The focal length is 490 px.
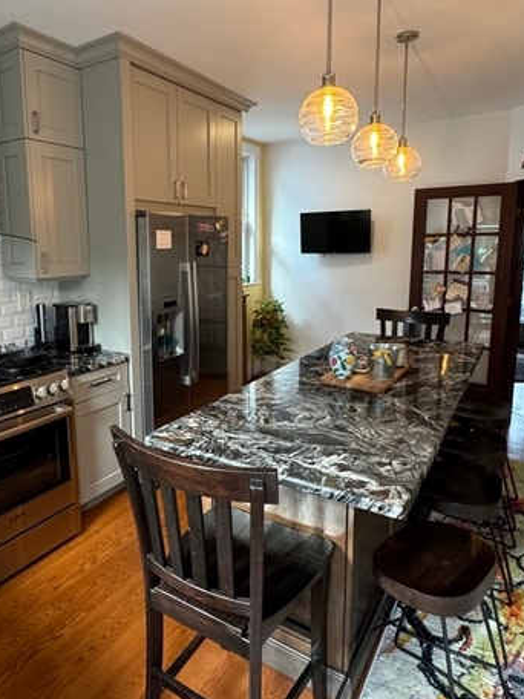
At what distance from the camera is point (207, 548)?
1.58 meters

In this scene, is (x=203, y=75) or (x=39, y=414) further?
(x=203, y=75)

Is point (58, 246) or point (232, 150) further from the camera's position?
point (232, 150)

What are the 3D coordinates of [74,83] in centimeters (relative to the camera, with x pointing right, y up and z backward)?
(-110, 156, -271)

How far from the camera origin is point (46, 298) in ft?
9.90

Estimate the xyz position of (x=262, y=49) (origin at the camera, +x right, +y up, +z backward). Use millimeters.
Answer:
(-4, 1770, -2823)

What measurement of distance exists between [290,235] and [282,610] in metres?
4.71

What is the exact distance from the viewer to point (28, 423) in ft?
7.30

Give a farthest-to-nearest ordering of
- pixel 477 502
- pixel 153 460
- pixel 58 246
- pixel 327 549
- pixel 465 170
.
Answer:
pixel 465 170, pixel 58 246, pixel 477 502, pixel 327 549, pixel 153 460

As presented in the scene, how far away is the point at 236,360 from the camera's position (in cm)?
391

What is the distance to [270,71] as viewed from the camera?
125 inches

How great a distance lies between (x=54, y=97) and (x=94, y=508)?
7.84ft

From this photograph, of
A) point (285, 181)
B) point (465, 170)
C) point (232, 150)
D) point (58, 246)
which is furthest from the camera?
point (285, 181)

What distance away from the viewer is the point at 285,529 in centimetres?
174

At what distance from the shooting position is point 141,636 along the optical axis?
2044 mm

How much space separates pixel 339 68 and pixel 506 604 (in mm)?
3133

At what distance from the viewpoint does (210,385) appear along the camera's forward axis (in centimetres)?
344

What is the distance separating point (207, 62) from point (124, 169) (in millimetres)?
917

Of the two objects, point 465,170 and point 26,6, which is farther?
point 465,170

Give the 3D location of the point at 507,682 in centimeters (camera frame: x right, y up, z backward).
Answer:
(86, -118, -194)

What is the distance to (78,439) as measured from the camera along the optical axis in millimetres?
2675

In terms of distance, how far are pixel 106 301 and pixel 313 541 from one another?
1.92 m

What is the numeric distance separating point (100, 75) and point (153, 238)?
0.97 m
